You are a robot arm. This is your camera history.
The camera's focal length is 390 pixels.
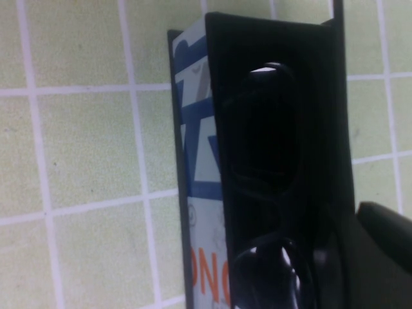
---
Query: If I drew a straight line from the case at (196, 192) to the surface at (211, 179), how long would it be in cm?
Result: 1.5
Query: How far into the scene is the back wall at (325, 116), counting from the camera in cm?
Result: 16.9
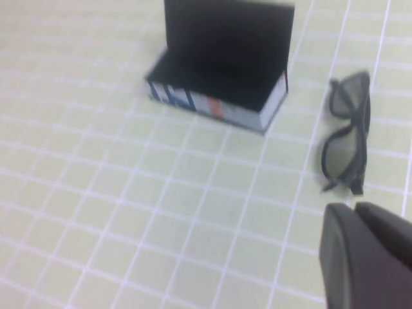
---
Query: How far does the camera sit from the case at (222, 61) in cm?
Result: 47.6
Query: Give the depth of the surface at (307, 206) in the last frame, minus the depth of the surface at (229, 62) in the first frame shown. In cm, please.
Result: 24.0
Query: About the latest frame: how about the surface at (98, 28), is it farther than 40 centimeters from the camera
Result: yes
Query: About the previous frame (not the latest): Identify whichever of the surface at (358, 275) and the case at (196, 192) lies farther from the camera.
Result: case at (196, 192)
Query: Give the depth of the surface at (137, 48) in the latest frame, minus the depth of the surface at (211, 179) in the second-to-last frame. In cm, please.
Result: 44.5
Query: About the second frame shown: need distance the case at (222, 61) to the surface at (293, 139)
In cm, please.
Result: 12.9
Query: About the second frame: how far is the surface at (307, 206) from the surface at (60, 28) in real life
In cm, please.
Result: 52.6
